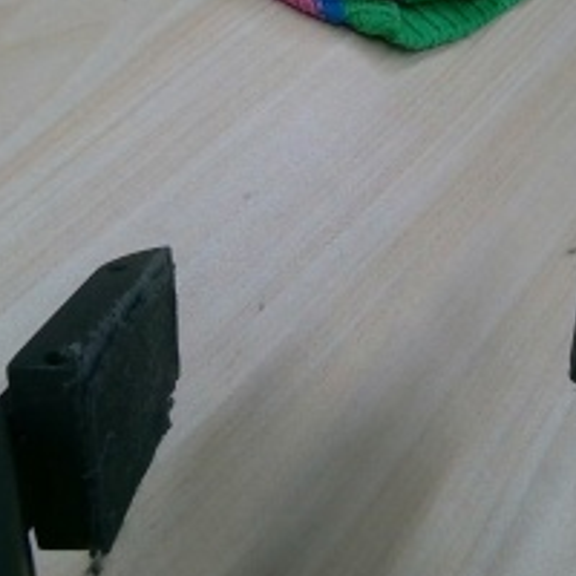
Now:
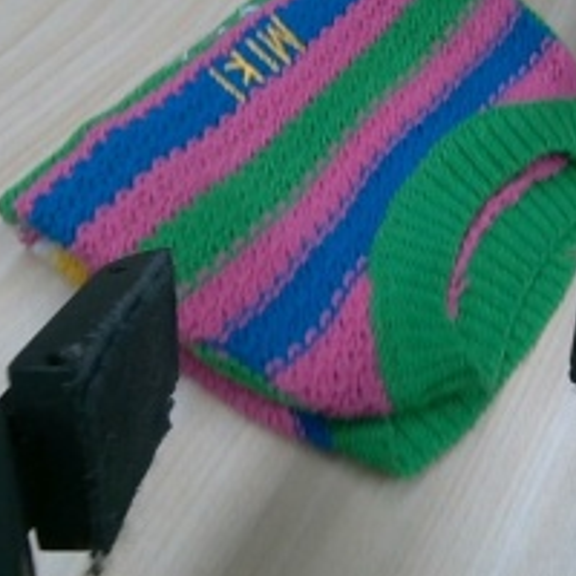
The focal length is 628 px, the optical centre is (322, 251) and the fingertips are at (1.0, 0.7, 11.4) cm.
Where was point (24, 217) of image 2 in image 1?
out of view
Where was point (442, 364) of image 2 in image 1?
out of view
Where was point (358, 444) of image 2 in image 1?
[367, 15]
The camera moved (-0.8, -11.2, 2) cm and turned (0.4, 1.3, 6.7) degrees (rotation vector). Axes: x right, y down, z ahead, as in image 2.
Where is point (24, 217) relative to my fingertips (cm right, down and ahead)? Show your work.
Match in image 1: out of view, so can't triangulate
Depth ~ 15.8 cm
Right of the camera = (x - centre x) * depth / focal length = (24 - 322) * 15.8 / 628 = -7.5 cm
Down from the camera = (y - centre y) * depth / focal length = (217 - 251) * 15.8 / 628 = -0.9 cm
From the fingertips = (right, down, depth) - fingertips = (-7.5, -0.9, 15.8) - (1.0, 0.7, 11.4) = (-8.5, -1.6, 4.4) cm
Between the fingers? no
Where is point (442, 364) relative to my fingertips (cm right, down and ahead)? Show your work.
Match in image 1: out of view, so can't triangulate
Depth ~ 15.6 cm
Right of the camera = (x - centre x) * depth / focal length = (442 - 322) * 15.6 / 628 = 3.0 cm
Down from the camera = (y - centre y) * depth / focal length = (364 - 251) * 15.6 / 628 = 2.8 cm
From the fingertips = (right, down, depth) - fingertips = (3.0, 2.8, 15.6) - (1.0, 0.7, 11.4) = (2.0, 2.1, 4.2) cm
Between the fingers? no
